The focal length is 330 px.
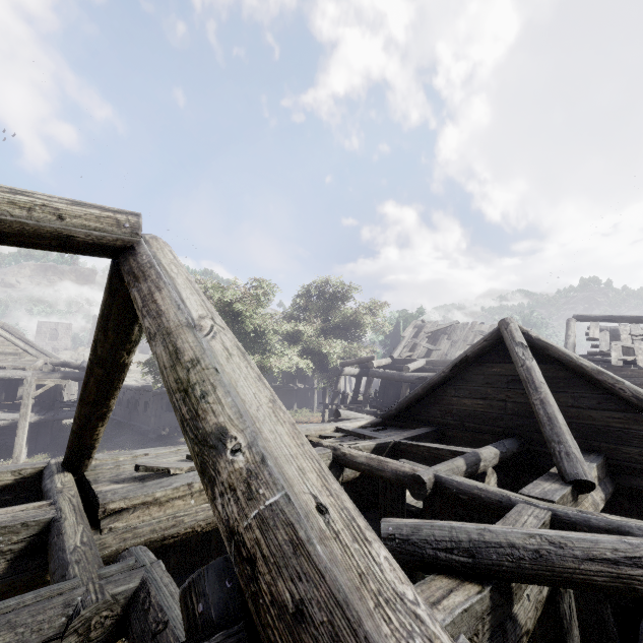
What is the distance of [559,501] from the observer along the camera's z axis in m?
4.78

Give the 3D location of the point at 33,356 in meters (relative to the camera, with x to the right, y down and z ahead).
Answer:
(-18.21, 2.22, 20.50)

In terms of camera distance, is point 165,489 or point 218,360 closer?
point 218,360

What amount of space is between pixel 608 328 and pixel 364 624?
22.1 meters

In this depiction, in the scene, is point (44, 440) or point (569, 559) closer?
point (569, 559)

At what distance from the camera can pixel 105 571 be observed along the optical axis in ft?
9.55

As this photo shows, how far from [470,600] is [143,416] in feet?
88.1

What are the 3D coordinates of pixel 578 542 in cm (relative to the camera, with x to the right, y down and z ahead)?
(231, 200, 290)

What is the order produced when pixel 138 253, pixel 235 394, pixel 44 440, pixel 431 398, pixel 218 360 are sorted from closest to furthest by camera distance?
pixel 235 394
pixel 218 360
pixel 138 253
pixel 431 398
pixel 44 440

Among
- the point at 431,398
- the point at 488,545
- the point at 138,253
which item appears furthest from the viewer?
the point at 431,398

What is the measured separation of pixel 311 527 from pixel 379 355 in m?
38.1

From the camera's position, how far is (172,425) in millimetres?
24705

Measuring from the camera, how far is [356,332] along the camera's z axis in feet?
88.2

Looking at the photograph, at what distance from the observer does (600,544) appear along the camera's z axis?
2865mm

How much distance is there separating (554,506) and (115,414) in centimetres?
3398

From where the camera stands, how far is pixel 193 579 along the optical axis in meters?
1.23

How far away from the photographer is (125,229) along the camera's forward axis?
109 inches

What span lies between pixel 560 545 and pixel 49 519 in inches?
220

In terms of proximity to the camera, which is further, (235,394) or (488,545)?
(488,545)

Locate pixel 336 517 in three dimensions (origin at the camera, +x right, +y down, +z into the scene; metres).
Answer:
(0.05, 0.62, 1.03)

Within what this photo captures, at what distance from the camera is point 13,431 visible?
19.3m

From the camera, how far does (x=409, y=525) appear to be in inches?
128

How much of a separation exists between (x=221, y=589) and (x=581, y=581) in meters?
3.26
